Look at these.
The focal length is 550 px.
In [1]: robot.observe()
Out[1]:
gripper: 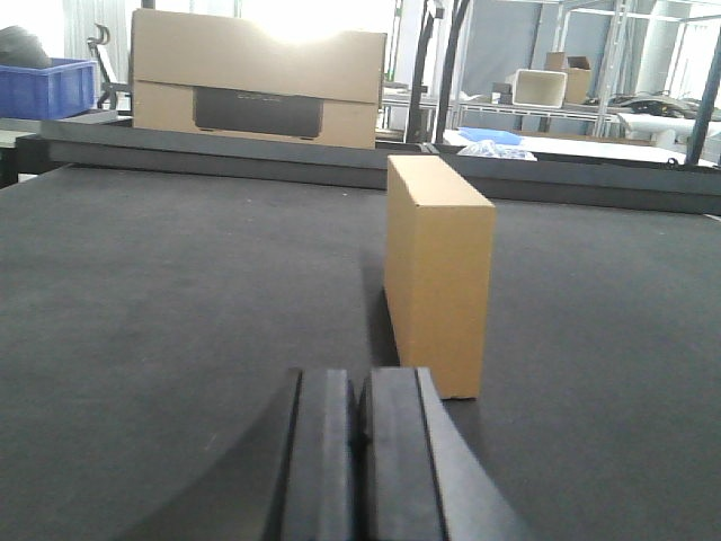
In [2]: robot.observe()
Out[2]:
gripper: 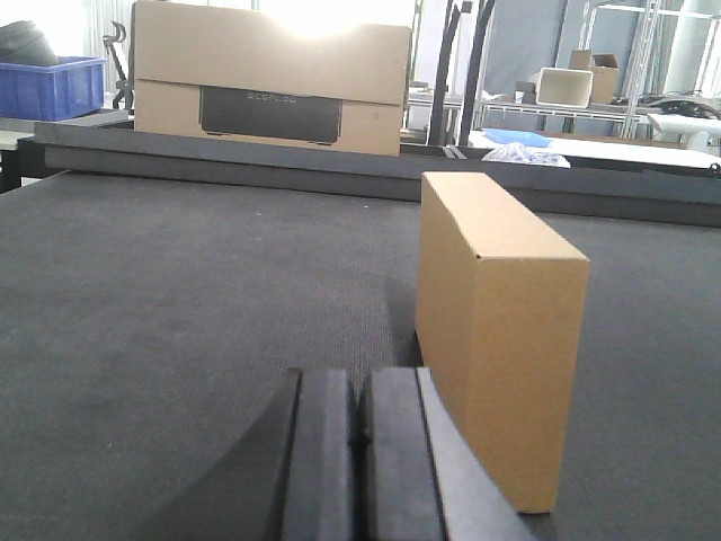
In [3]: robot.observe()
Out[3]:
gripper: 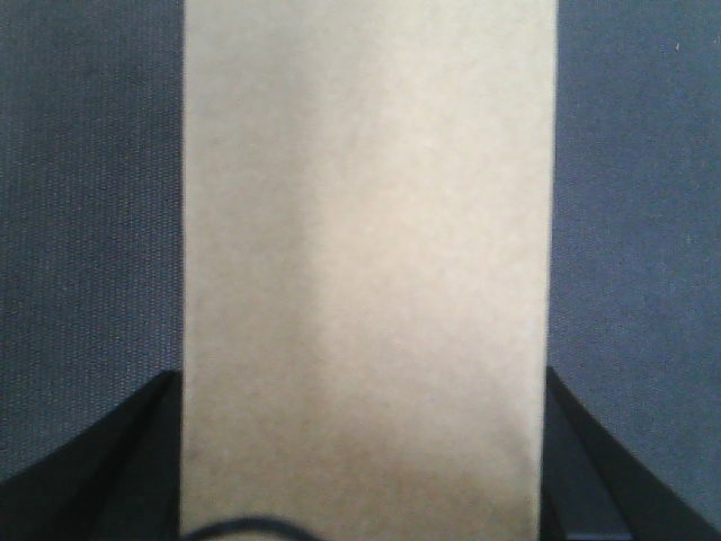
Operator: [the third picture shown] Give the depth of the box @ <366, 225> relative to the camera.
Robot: Approx. 7.9 centimeters
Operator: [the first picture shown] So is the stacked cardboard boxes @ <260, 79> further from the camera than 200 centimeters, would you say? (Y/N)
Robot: N
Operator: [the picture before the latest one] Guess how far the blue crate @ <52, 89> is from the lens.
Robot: Approx. 156.1 centimeters
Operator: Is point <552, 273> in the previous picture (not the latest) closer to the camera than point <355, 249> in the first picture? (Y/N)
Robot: Y
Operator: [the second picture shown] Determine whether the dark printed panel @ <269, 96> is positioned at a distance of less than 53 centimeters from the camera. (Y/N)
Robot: N
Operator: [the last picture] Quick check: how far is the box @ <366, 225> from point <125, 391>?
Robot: Approx. 19.6 centimeters
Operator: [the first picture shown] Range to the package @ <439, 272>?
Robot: Approx. 37.9 centimeters
